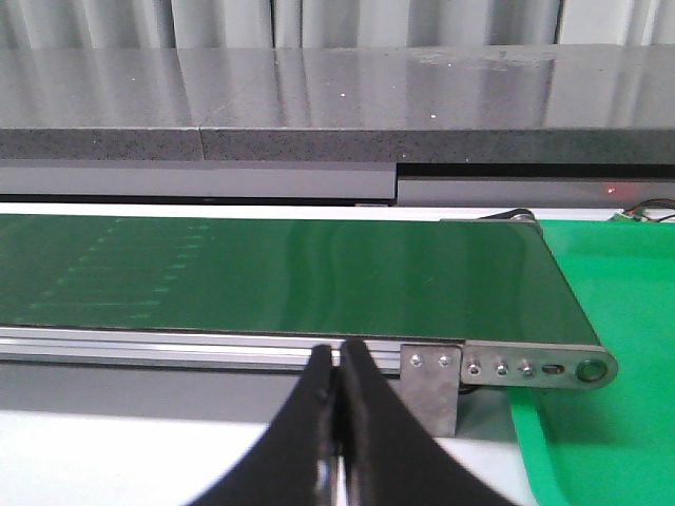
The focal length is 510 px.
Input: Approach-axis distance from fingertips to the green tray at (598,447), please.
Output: 0.132 m
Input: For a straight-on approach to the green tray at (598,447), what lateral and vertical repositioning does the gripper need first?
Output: Right 0.145 m, then down 0.139 m
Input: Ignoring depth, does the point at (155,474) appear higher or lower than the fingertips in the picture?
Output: Lower
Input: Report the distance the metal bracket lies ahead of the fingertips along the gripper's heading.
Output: 0.140 m
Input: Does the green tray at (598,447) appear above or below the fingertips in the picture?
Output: Below
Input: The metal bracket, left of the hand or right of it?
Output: Right
